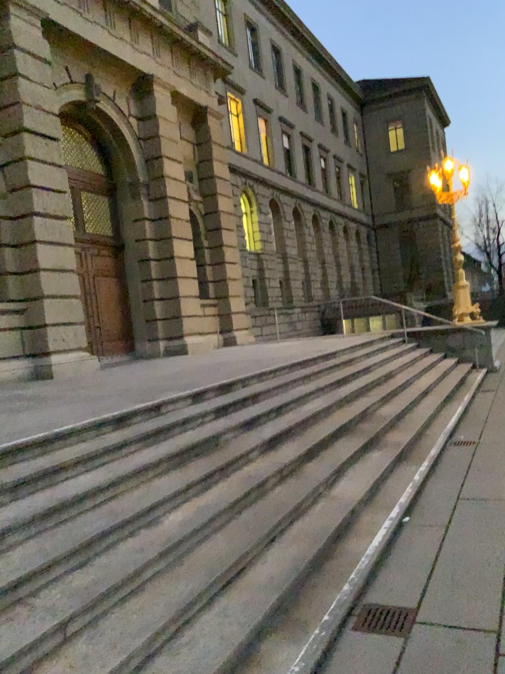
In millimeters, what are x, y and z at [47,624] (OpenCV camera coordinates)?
(-918, 1323, 2520)

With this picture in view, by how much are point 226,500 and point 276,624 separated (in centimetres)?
104

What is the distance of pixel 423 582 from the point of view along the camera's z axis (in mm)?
3521

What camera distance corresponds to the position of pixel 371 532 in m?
4.23

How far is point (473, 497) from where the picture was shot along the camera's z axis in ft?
15.9

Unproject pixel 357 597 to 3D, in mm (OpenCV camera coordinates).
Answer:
(646, 1626, 3402)

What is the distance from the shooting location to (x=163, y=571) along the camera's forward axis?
3.12 meters

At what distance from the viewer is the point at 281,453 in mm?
4832

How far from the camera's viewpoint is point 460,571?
363cm

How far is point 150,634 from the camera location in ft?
8.38

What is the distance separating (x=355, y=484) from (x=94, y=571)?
2.49 m

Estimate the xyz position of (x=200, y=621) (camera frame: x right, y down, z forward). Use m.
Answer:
(-0.25, 1.44, 2.77)

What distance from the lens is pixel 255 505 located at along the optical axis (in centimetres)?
403

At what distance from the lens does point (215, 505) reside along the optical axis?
3.79m
